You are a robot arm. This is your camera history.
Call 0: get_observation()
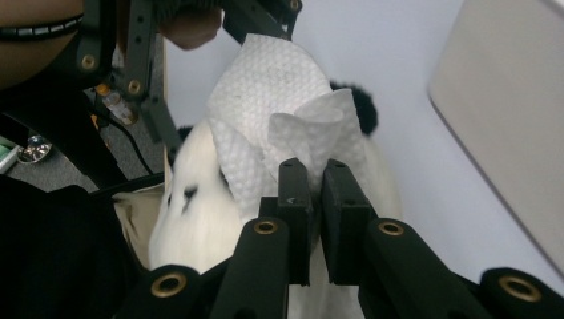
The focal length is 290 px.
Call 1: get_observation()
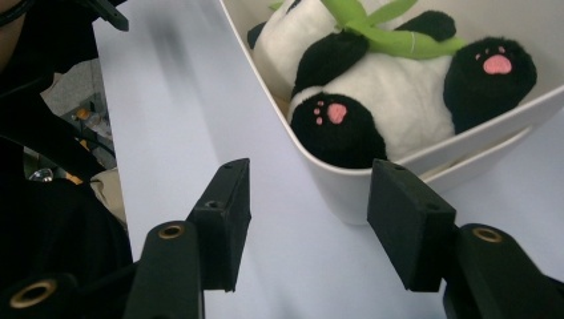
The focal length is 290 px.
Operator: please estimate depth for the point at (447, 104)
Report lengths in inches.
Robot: 7.6
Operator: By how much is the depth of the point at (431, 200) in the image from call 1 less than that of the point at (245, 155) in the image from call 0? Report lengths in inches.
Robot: 1.8
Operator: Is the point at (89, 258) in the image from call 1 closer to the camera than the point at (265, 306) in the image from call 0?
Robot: No
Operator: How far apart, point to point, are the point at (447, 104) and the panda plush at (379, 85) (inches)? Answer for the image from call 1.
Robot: 1.9
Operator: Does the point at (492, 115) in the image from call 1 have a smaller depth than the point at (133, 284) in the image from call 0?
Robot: Yes
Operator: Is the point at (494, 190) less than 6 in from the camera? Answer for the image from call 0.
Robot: No
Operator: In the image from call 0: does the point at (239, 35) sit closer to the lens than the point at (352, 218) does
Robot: No
